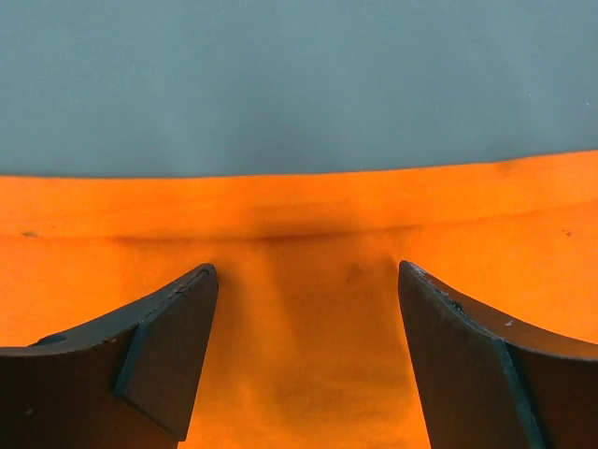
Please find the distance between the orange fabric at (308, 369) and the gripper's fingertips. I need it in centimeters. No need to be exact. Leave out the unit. 4
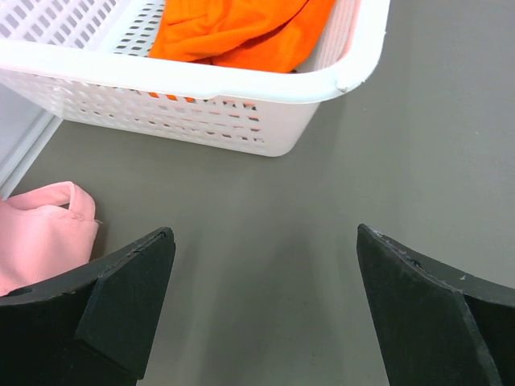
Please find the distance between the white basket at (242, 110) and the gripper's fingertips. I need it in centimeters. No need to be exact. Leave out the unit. 6
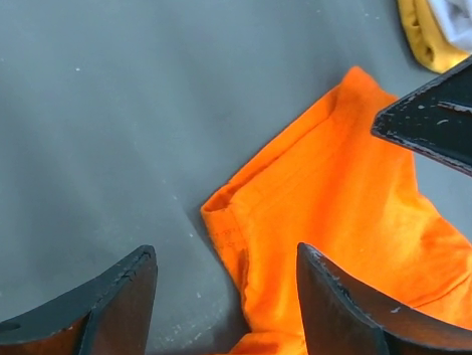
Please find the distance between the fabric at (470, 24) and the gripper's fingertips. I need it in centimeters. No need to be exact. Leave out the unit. 26
